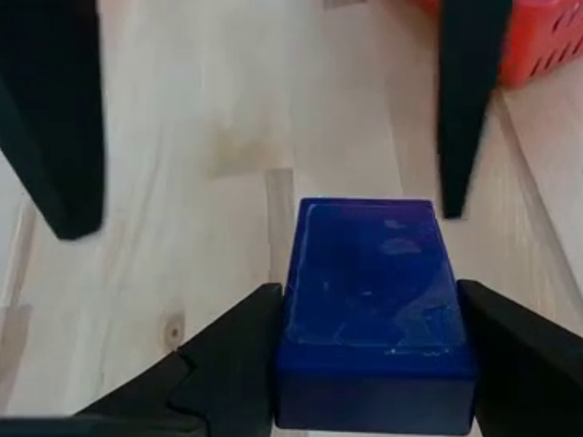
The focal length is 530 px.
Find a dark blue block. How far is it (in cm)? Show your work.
Position in the image: (371, 298)
Edges: (284, 312), (462, 318)
Apparent size = sqrt((462 - 284)^2 + (318 - 312)^2) = 178 px
Actual size: about 3.2 cm
Distance from the camera = focal length * actual size / apparent size = 530 * 3.2 / 178 = 9.5 cm
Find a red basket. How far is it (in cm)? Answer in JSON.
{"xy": [574, 0], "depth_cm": 18.2}
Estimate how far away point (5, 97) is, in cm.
10.0
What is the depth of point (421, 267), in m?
0.11
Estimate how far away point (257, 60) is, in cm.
25.9
